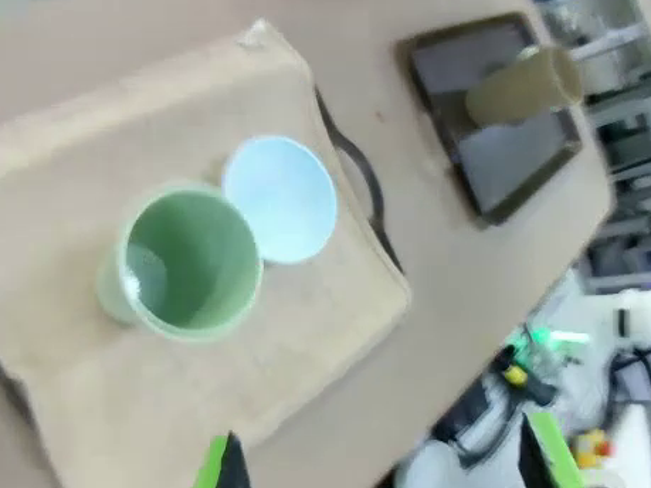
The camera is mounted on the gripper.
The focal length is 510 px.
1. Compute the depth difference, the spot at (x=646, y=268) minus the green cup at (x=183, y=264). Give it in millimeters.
2403 millimetres.
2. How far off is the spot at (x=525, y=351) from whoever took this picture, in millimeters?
956 millimetres.
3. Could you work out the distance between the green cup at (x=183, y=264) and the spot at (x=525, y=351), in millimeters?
789 millimetres.
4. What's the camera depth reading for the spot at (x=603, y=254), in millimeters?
2733 millimetres.
